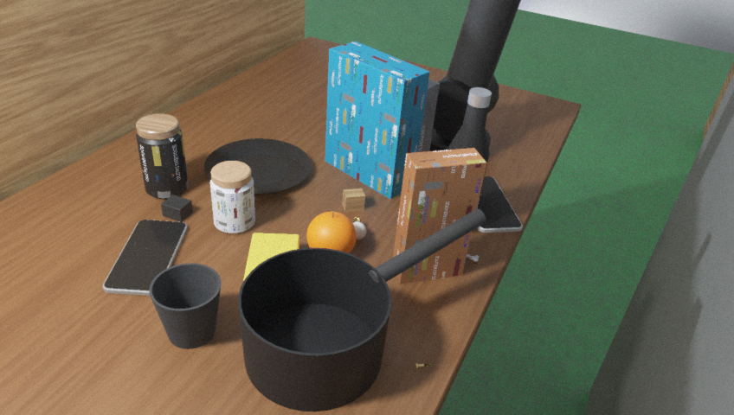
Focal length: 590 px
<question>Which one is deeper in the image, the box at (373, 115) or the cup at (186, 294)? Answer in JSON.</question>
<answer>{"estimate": "box"}</answer>
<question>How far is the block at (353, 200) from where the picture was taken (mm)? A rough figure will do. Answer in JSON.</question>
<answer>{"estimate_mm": 949}</answer>
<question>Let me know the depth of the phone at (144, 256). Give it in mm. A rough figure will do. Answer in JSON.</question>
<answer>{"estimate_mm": 824}</answer>
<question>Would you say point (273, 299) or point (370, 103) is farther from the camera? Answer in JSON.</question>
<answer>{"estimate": "point (370, 103)"}</answer>
